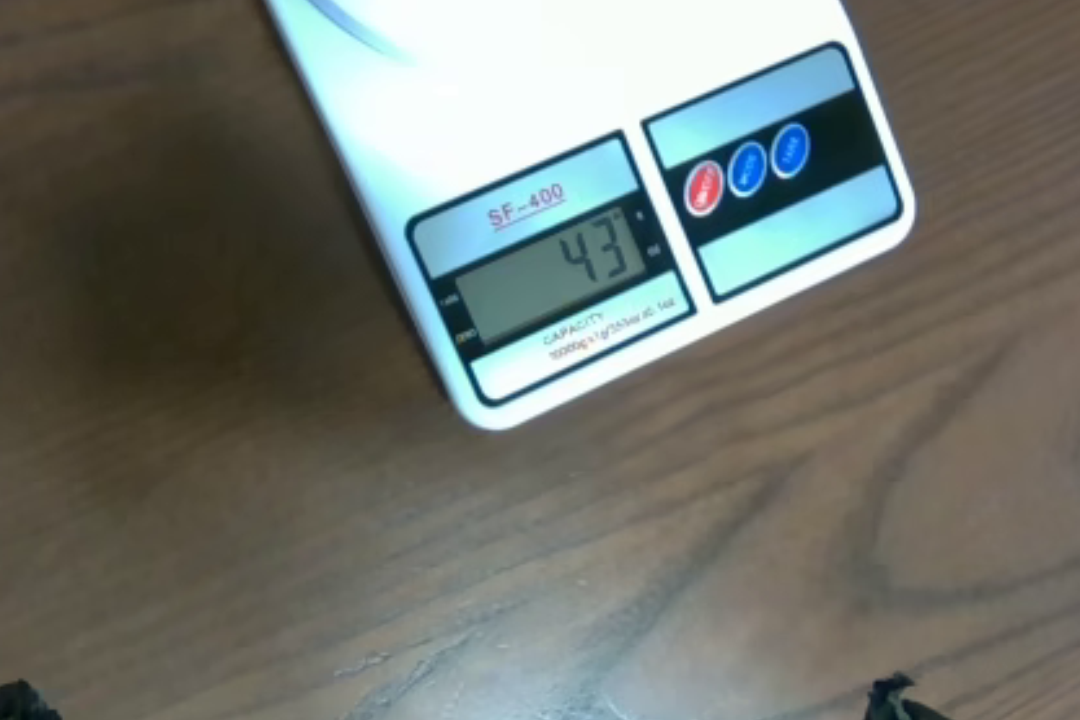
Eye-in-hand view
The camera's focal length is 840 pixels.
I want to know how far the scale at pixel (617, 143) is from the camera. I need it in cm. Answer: about 23.3 cm
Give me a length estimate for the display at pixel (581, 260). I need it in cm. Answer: about 5.1 cm
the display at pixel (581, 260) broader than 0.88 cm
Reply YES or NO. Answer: YES
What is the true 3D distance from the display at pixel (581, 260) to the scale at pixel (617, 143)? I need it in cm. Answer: about 3.4 cm
